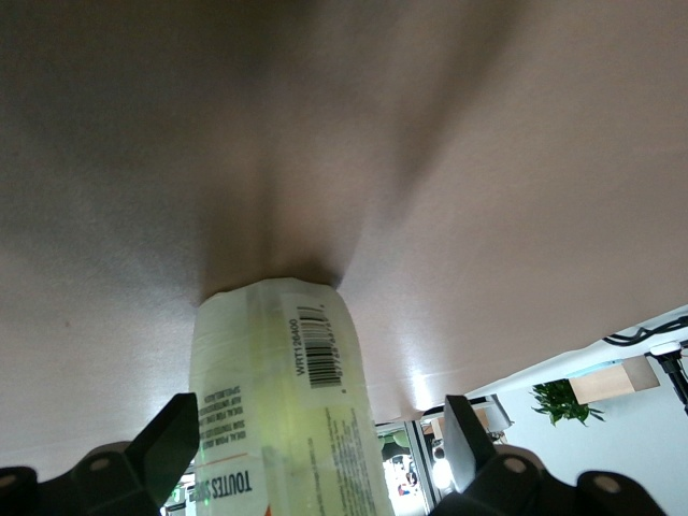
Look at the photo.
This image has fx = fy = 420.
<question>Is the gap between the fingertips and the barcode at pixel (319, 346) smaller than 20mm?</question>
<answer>Nope</answer>
